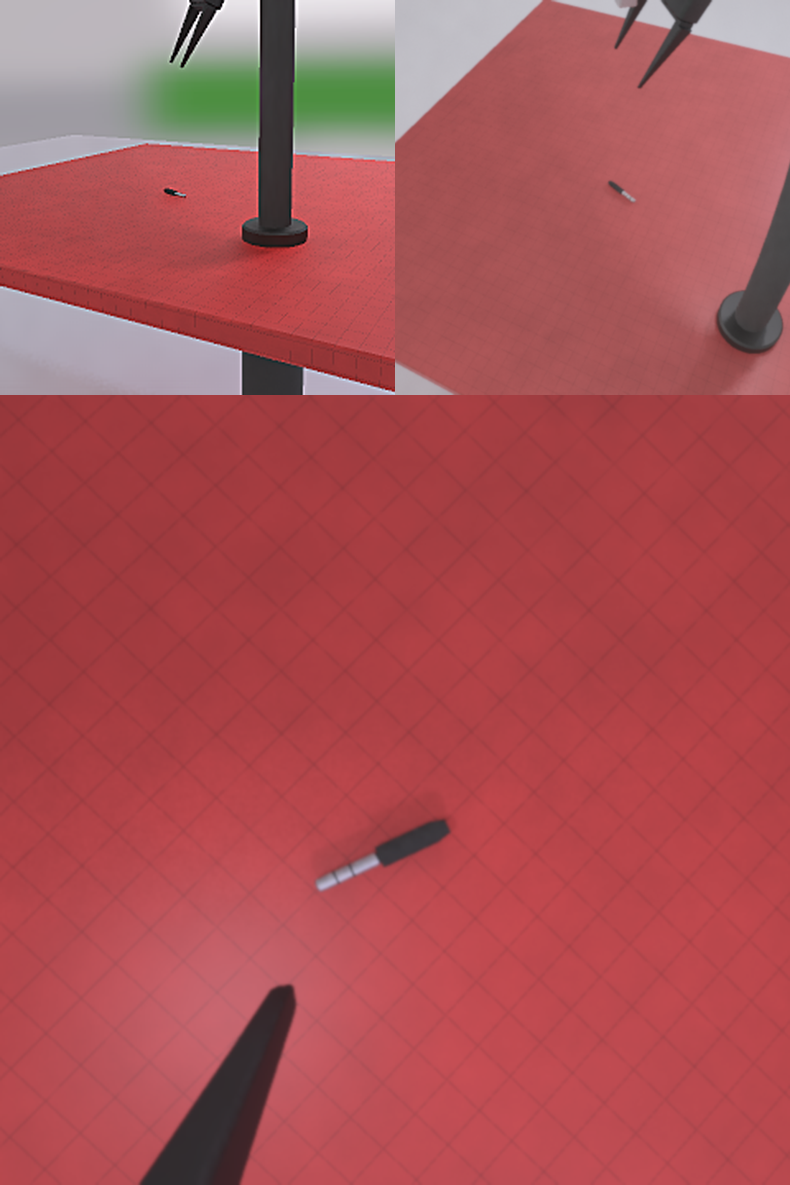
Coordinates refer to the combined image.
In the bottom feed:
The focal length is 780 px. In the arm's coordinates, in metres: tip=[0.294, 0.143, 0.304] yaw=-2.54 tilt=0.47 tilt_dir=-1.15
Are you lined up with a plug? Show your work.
Plug: at (387, 854)
Going straight down, the gripper lands at: (479, 890)
Gap right in the picture ~ -0.041 m
Gap up in the picture ~ 0.018 m
Picture right, in the arm's axes = (cos(yaw), sin(yaw)) = (cos(-2.54), sin(-2.54)) = (-0.824, -0.566)
Picture up, in the arm's axes = (-sin(yaw), cos(yaw)) = (0.566, -0.824)
Move = gap right * picture right + gap up * picture up = -0.041 * (-0.824, -0.566) + 0.018 * (0.566, -0.824) = (0.044, 0.008) m
New position = tip + move = (0.294, 0.143) + (0.044, 0.008) = (0.338, 0.151) m
Length of the move = sqrt(0.044**2 + 0.008**2) = 0.045 m
Lined up (within 0.02 m)? 0.045 >= 0.02, so no
